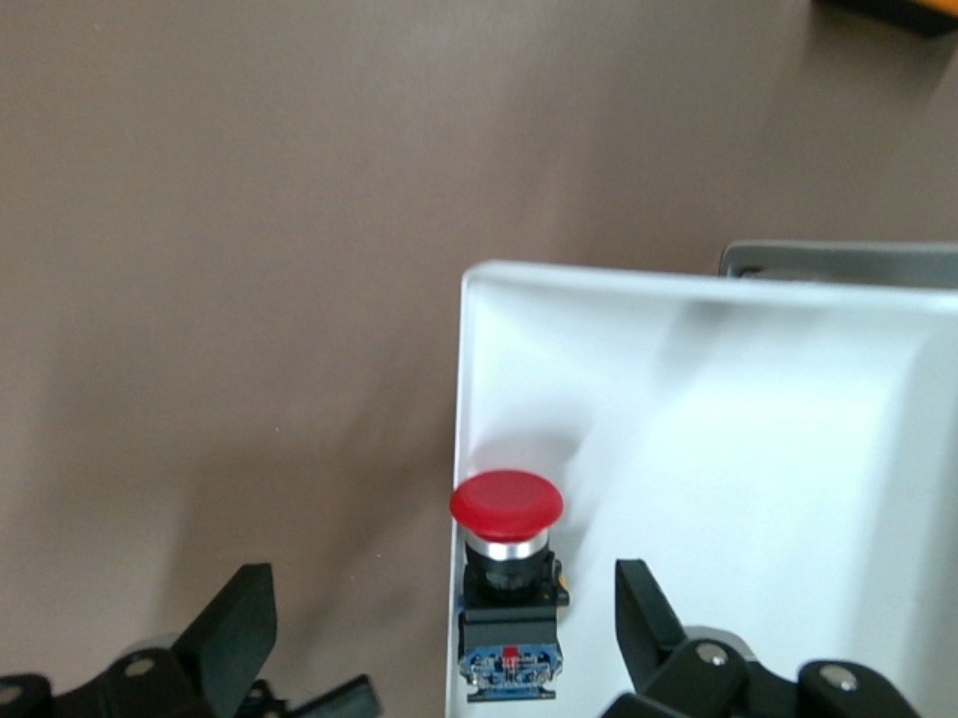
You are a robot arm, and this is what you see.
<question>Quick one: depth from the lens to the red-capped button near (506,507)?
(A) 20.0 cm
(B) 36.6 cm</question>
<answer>(A) 20.0 cm</answer>
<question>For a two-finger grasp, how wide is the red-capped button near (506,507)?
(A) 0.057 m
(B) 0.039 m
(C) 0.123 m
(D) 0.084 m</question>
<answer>(B) 0.039 m</answer>
